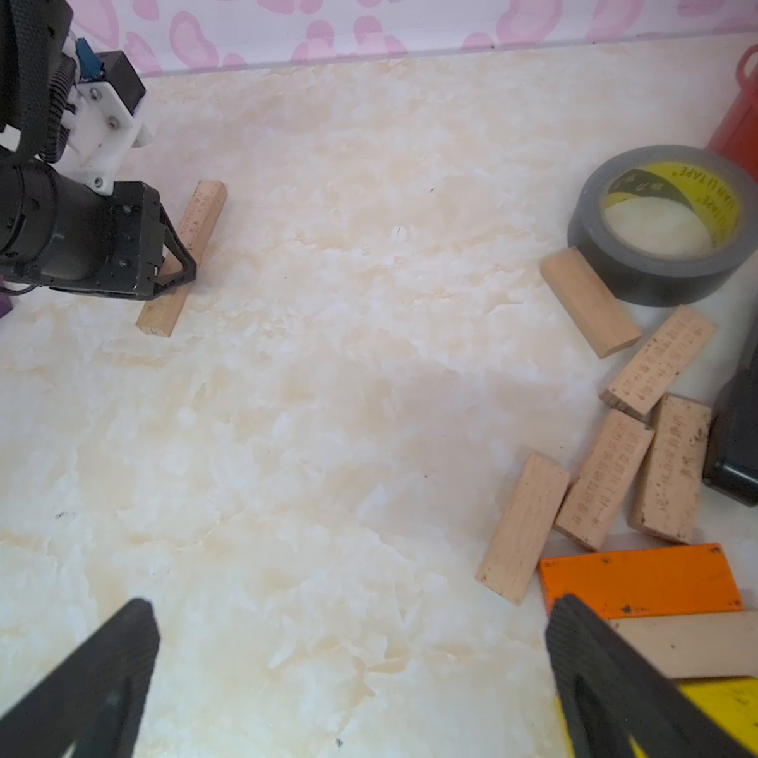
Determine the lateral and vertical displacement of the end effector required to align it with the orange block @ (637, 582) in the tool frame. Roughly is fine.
Right: 15 cm and down: 10 cm.
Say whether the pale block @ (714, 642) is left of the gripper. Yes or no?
No.
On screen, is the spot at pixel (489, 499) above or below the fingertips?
Above.
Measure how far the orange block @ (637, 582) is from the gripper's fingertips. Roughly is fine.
20 cm.
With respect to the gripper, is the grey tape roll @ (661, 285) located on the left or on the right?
Right.
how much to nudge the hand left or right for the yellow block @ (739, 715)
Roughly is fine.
Right: 18 cm.
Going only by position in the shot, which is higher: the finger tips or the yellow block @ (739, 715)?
The finger tips.
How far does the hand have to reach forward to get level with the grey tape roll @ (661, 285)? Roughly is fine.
21 cm.
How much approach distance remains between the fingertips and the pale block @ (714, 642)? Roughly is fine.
7 cm.
